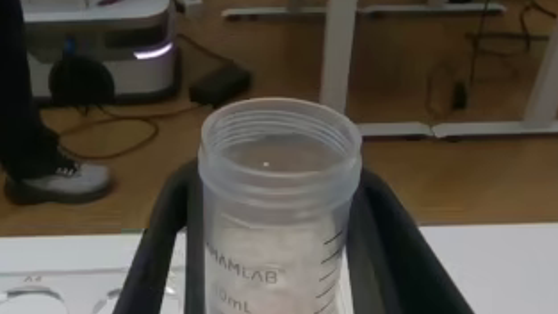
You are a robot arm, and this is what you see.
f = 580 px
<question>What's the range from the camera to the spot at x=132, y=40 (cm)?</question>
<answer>178.7 cm</answer>
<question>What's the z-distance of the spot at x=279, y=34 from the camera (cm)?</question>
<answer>231.1 cm</answer>
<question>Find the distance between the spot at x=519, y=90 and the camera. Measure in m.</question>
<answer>1.982 m</answer>
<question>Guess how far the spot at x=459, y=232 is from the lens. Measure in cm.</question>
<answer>30.9 cm</answer>
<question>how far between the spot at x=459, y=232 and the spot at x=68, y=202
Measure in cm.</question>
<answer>126.0 cm</answer>
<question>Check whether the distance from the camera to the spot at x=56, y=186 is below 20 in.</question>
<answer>No</answer>
